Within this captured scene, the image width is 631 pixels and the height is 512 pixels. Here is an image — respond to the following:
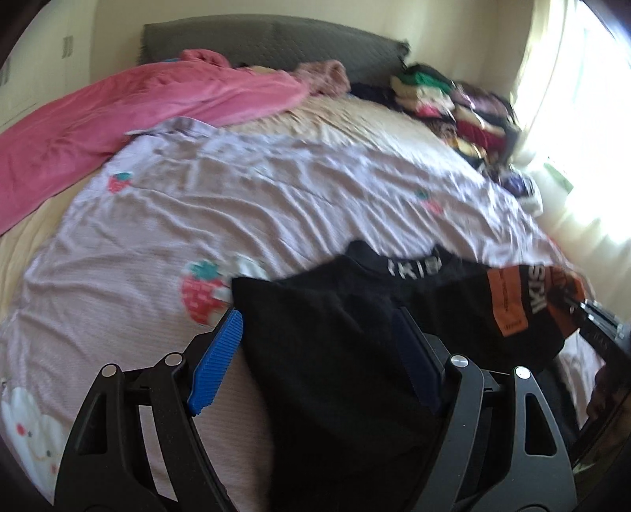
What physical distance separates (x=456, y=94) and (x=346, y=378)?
6.447 feet

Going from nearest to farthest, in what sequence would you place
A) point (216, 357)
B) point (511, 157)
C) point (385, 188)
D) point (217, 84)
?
1. point (216, 357)
2. point (385, 188)
3. point (217, 84)
4. point (511, 157)

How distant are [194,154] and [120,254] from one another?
0.261 metres

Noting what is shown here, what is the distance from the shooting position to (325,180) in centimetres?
37.6

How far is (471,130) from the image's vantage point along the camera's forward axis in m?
1.334

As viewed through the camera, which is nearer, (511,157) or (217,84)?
(217,84)

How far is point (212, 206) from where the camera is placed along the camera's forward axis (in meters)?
0.295

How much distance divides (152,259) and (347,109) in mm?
1152

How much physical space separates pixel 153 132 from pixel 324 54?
1597mm

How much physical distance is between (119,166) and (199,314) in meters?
0.392

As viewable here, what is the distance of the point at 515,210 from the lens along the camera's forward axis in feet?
1.758

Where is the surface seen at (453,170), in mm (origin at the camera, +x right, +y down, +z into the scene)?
(478, -278, 710)

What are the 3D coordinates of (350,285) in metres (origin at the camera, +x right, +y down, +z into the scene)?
(0.035, 0.034, 0.235)

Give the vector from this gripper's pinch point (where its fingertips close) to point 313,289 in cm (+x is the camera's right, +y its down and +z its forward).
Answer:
(-0.1, 0.1, 9.4)

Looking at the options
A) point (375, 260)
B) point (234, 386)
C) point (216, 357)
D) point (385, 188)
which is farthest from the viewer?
point (385, 188)

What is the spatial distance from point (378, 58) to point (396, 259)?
1.968 m

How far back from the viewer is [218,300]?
0.676 ft

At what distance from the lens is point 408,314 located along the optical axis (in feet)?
0.335

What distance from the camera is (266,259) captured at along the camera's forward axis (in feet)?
0.815

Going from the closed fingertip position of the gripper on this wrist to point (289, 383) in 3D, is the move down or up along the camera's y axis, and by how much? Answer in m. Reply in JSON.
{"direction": "down", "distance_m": 0.056}

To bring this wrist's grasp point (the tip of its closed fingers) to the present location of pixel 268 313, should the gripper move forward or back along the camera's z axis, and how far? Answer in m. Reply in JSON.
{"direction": "forward", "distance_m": 0.052}

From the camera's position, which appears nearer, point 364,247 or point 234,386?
point 234,386

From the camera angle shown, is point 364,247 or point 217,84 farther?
point 217,84

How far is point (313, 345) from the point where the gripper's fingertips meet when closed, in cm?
5.5

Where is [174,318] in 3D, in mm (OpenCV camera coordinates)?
(-124, 60, 183)

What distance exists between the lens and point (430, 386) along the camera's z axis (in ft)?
0.214

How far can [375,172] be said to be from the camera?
1.465 ft
